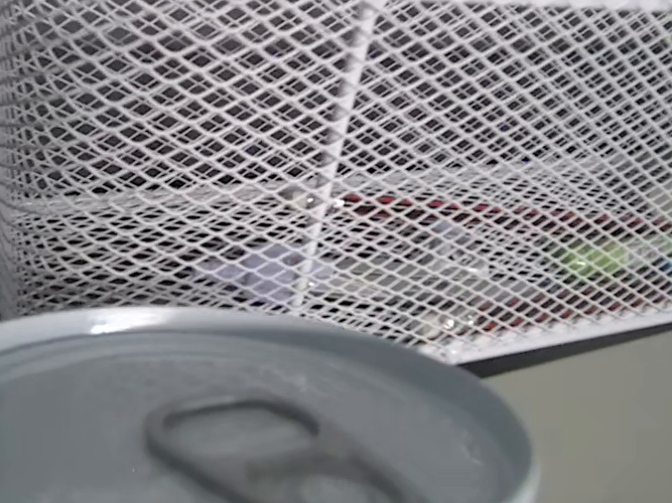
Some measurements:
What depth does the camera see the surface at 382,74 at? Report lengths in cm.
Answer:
14.1 cm
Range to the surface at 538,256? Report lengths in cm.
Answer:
21.5 cm
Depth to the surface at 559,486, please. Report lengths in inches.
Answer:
7.4 in
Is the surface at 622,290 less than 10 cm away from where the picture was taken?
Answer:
No
